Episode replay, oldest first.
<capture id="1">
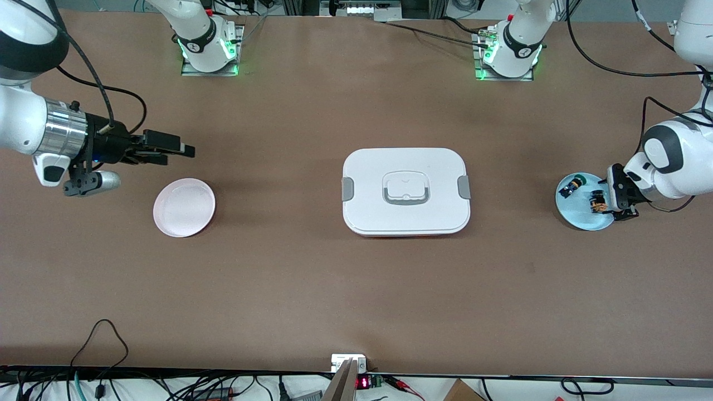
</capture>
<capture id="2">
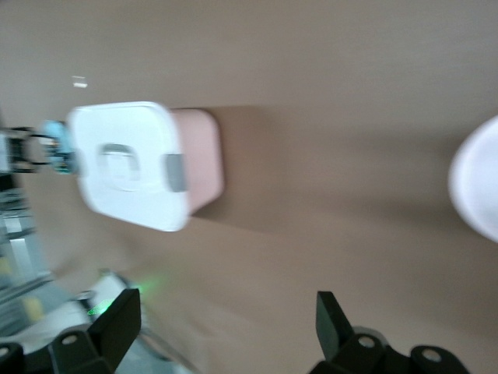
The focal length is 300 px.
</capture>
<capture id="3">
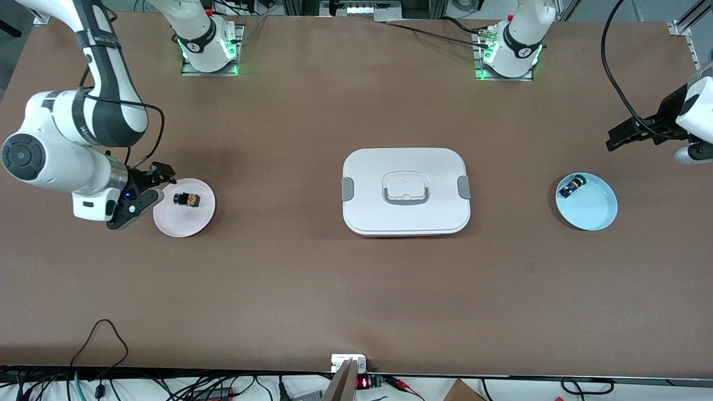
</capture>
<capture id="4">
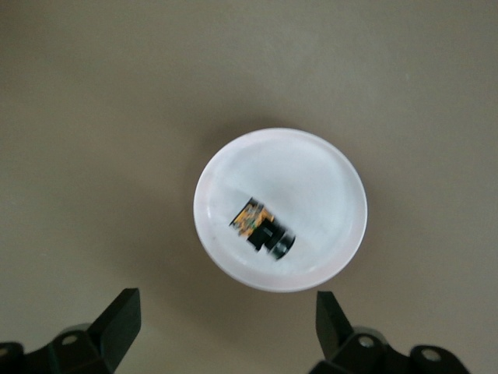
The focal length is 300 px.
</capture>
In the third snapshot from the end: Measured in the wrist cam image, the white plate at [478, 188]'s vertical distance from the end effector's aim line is 3 centimeters up.
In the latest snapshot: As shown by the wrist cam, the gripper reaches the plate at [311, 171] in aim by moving up.
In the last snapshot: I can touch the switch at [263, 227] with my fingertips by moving 2 centimeters right, 0 centimeters up and 15 centimeters forward.
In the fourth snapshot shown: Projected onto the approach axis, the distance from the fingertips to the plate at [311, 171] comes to 16 centimeters.
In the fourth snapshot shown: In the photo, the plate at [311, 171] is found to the right of the gripper.
